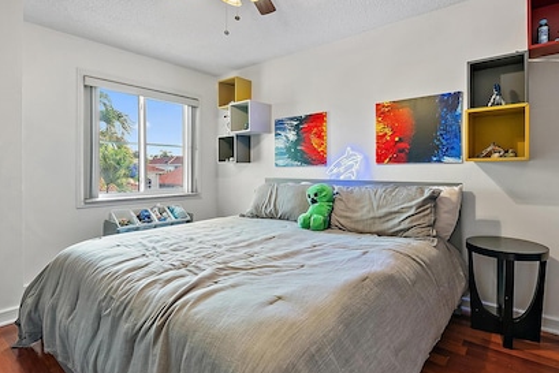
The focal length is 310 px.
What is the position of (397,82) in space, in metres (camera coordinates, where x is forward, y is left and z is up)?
(2.61, -1.02, 0.90)

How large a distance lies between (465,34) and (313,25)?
3.99ft

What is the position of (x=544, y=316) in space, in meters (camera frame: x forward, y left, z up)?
(2.06, -1.79, -0.87)

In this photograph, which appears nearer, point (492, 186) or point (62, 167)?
point (492, 186)

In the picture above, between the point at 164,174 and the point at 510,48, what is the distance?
3.60m

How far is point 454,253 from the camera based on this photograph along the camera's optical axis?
6.99ft

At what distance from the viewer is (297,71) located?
3.33 metres

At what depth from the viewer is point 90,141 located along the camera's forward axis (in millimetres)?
3214

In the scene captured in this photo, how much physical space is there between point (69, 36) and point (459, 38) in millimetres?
3405

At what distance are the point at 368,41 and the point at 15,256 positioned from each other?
3.34 metres

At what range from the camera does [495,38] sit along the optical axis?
2135mm

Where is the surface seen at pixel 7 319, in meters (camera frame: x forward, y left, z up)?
(2.45, 1.96, -0.95)

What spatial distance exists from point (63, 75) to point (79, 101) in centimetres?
25

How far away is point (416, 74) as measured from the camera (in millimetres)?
2506

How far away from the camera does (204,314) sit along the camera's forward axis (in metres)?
1.07

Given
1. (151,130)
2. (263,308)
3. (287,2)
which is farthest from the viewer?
(151,130)

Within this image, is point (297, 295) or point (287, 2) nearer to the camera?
point (297, 295)

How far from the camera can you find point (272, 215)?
116 inches

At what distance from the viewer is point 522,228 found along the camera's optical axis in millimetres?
2097

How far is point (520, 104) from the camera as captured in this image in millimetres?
1890

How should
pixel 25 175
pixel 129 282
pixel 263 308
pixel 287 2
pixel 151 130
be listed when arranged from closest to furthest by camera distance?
pixel 263 308
pixel 129 282
pixel 287 2
pixel 25 175
pixel 151 130

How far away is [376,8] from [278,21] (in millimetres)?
814

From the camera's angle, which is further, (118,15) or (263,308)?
(118,15)
